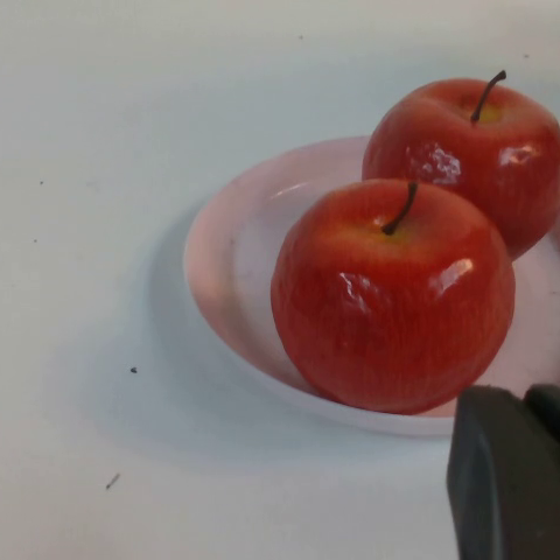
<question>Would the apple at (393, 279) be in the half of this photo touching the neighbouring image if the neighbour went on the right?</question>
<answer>yes</answer>
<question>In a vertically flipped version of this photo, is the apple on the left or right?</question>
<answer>right</answer>
